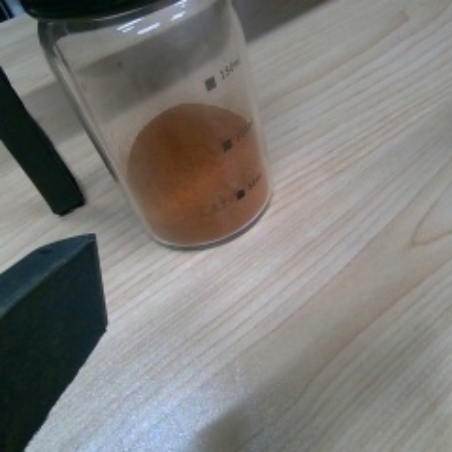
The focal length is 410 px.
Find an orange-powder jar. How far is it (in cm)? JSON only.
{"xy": [179, 142], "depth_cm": 18.8}
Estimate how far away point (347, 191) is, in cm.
25.1
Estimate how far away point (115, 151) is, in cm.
19.3
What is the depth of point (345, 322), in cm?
19.6
